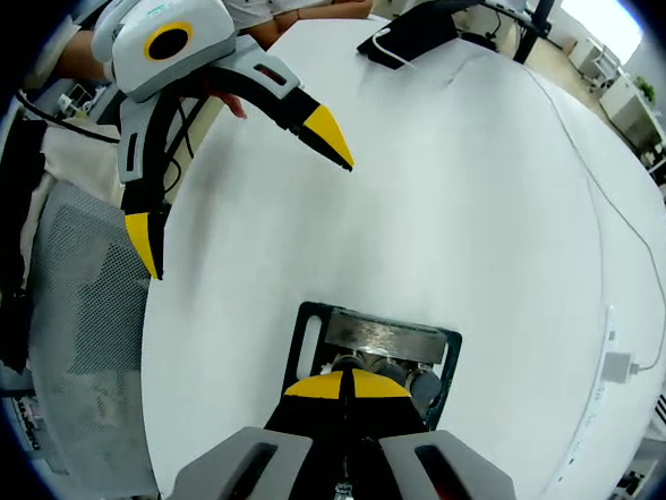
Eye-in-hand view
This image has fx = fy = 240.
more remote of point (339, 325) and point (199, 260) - point (199, 260)
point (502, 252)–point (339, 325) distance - 17cm
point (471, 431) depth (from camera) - 15cm
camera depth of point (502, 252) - 19cm
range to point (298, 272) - 20cm
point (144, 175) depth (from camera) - 12cm
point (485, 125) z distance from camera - 22cm
